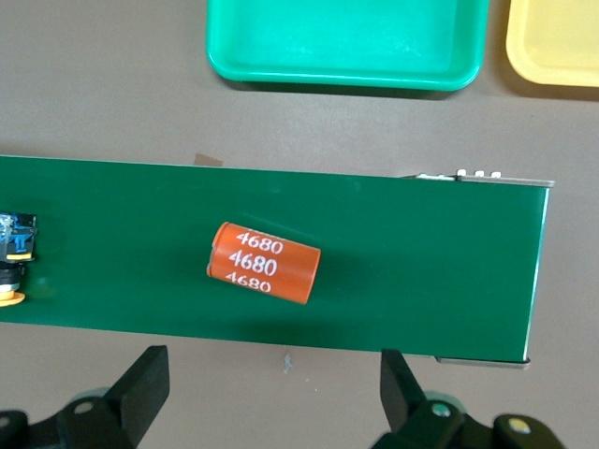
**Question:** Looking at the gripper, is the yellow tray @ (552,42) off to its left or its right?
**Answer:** The yellow tray @ (552,42) is positioned to the gripper's right.

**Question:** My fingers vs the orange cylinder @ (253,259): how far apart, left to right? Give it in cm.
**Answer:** Taken left-right from the claw, the orange cylinder @ (253,259) is located 2.0 cm to the left.

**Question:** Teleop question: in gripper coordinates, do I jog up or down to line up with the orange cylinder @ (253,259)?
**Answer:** For pointing at the orange cylinder @ (253,259), the required vertical shift in the end effector's frame is up.

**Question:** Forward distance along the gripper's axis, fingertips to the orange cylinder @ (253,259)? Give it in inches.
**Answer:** Along the tool axis, the orange cylinder @ (253,259) sits beyond the tool tip by 2.9 in.

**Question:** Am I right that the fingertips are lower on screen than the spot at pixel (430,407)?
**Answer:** No.

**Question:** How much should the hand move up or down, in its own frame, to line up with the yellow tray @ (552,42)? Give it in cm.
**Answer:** The TCP, moving up or down in the gripper frame to center on the yellow tray @ (552,42), needs to go 21.2 cm up.

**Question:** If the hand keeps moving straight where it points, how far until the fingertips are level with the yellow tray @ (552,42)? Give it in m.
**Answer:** Measured along the approach axis, the fingertips are short of the yellow tray @ (552,42) by 0.200 m.

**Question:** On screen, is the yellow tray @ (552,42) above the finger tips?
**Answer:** Yes.

